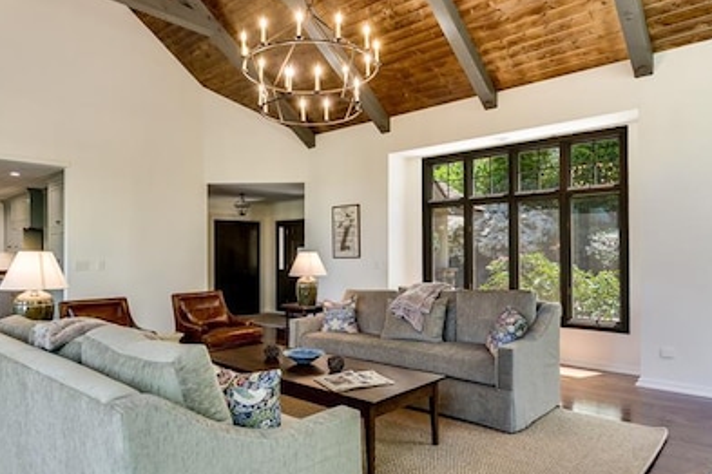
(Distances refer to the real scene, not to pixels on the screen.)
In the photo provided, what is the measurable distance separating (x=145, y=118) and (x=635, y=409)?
640cm

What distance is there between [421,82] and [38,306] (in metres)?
4.84

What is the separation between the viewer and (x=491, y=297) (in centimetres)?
433

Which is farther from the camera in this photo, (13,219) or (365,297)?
(13,219)

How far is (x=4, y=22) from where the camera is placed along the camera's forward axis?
5233mm

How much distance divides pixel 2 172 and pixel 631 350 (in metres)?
7.83

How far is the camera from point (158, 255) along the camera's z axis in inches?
261

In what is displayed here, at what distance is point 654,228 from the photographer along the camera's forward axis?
506 centimetres

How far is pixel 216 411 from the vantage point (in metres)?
1.66

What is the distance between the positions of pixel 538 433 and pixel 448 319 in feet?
3.94

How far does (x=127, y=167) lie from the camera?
6.34 m

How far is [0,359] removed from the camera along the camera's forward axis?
2.00 meters

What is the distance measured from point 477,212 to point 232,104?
3.91 m

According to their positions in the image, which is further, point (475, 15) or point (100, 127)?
point (100, 127)

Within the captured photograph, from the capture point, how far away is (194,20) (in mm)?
5910

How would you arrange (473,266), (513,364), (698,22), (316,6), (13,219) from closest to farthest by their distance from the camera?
(513,364) < (698,22) < (316,6) < (473,266) < (13,219)

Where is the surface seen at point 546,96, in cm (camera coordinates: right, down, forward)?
(207, -156, 568)

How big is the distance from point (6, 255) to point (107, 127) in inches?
192

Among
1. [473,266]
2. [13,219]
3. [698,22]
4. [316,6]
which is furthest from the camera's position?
[13,219]

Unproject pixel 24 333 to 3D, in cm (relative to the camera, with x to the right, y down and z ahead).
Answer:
(-170, 49, 238)

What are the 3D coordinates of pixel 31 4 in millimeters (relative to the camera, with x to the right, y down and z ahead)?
(-3796, -2720, 5427)

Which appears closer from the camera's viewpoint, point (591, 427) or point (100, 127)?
point (591, 427)

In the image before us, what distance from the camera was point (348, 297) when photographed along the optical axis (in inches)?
206
